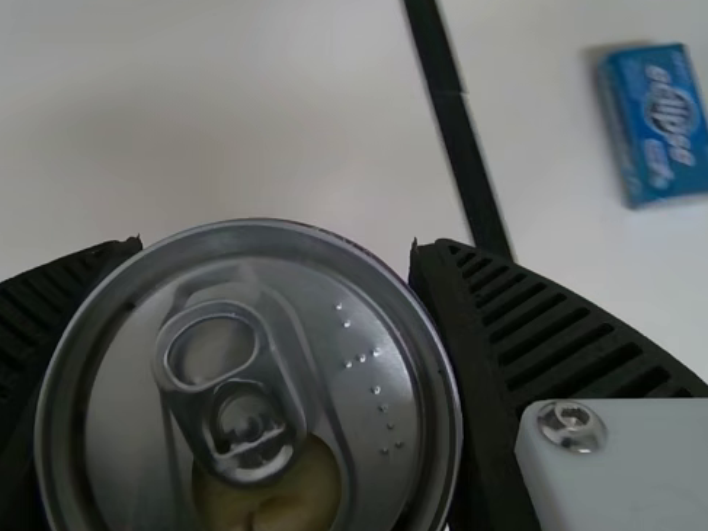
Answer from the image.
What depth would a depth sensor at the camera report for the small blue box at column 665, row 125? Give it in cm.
27.0 cm
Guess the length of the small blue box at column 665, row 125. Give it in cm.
7.8 cm
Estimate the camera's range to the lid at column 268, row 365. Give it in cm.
7.7 cm
